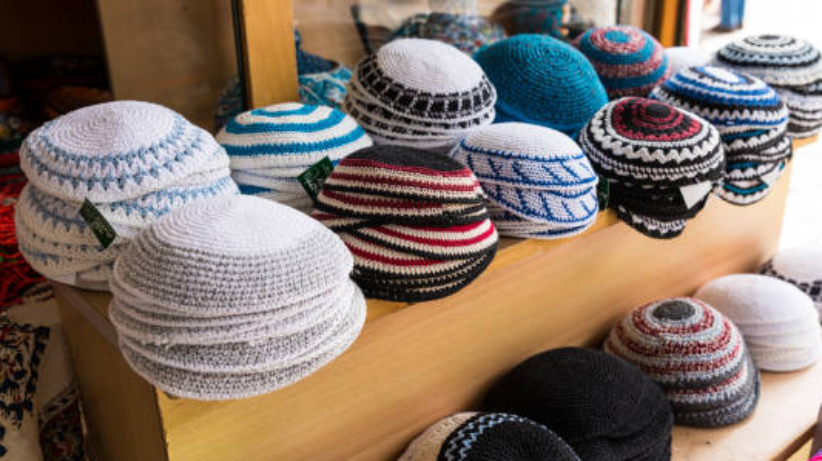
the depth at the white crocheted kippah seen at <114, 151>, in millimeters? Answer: Roughly 877 mm.
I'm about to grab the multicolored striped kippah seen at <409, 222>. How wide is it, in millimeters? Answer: 146 mm wide.
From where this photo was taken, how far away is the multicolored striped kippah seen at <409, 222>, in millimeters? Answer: The multicolored striped kippah seen at <409, 222> sits about 927 mm away.
